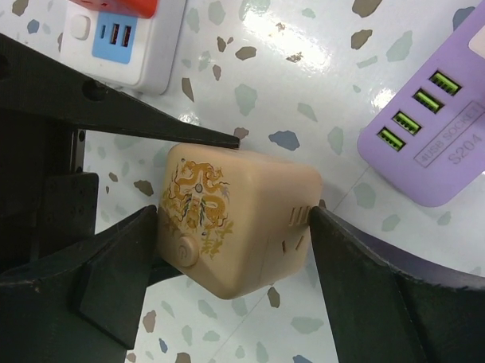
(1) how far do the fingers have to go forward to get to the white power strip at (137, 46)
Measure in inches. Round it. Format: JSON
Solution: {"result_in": 4}
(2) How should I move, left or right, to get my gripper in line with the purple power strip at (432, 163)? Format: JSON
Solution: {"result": "right"}
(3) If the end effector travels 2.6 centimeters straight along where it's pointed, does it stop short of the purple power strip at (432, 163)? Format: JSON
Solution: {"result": false}
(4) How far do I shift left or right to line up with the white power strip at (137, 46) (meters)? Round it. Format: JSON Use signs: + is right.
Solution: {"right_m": -0.06}
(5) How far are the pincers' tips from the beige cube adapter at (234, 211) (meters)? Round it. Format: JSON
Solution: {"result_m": 0.03}
